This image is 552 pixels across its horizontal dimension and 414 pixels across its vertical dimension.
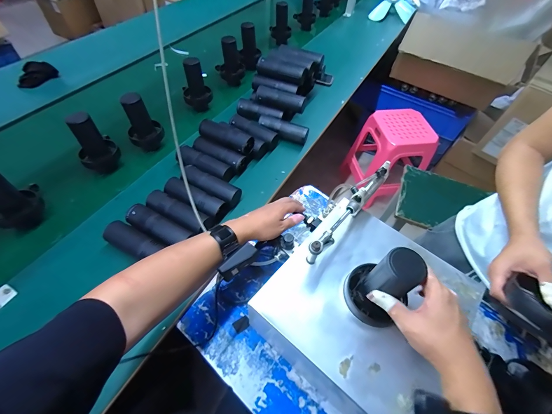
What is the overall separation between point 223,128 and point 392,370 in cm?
67.5

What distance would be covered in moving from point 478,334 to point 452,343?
380 millimetres

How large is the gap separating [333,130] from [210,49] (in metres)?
1.00

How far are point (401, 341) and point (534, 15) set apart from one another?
155.0 centimetres

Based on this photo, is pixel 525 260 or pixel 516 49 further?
pixel 516 49

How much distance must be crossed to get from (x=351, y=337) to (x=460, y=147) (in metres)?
1.67

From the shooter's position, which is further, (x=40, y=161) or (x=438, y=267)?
(x=40, y=161)

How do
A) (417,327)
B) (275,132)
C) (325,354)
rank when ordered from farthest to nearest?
(275,132) > (325,354) > (417,327)

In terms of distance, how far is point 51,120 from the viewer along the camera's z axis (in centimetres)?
91.7

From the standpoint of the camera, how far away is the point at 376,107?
1758 millimetres

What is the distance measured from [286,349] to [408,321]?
11.06 inches

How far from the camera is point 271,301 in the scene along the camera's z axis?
44.8 cm

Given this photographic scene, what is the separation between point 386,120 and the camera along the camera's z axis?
1.47m

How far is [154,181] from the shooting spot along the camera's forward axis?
76.0 cm

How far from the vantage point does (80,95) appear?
972mm

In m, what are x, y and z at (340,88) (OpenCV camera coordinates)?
(0.270, -0.497, 1.128)

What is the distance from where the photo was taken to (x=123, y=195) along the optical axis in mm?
720

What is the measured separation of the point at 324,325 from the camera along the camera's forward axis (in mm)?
428

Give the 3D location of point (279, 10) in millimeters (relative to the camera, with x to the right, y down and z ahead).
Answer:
(16, -910, 1243)

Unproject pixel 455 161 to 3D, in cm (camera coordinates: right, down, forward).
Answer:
(110.2, -28.1, 164.2)

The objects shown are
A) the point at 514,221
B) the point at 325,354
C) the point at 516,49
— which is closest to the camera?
the point at 325,354

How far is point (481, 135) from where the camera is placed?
1493 mm

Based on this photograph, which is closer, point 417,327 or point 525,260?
point 417,327
